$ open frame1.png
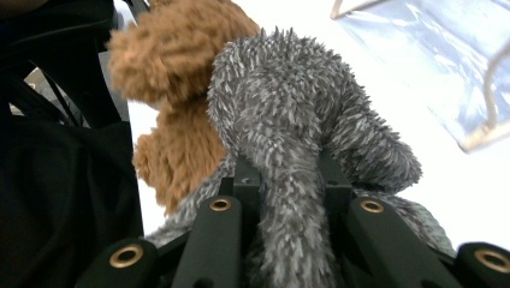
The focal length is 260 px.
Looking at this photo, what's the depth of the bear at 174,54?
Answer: 15.8 cm
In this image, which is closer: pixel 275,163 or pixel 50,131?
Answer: pixel 275,163
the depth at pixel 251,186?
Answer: 7.5 cm
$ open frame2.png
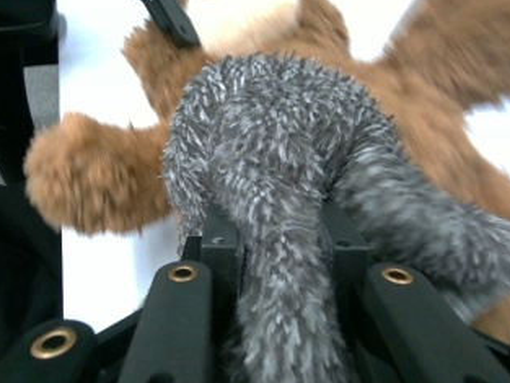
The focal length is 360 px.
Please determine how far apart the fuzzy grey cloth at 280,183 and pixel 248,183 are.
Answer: 0.8 cm
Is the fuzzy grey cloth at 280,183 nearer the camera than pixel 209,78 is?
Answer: yes
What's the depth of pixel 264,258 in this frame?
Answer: 7.3 cm
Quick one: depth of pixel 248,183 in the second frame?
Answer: 8.3 cm
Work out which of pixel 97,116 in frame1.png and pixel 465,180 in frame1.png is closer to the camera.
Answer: pixel 465,180 in frame1.png
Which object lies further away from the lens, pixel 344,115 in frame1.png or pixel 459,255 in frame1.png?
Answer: pixel 344,115 in frame1.png
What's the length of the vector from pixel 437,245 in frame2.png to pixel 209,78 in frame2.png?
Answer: 8.5 cm
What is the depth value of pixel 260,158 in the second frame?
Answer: 8.7 cm
